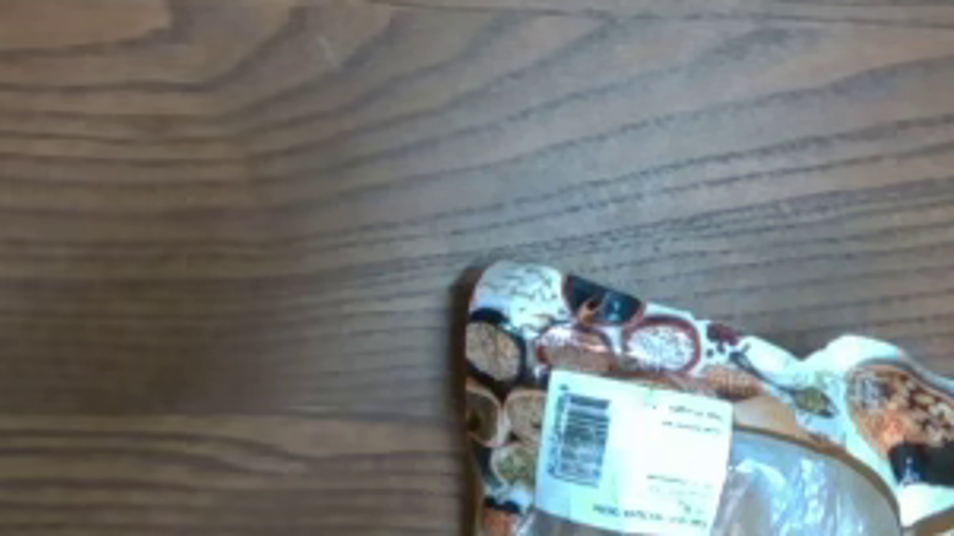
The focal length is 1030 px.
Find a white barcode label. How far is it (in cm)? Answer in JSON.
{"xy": [635, 442], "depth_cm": 27.0}
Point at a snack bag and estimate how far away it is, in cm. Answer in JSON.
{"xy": [721, 477], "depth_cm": 27.0}
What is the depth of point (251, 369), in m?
0.31
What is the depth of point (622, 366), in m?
0.27
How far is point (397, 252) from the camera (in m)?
0.31
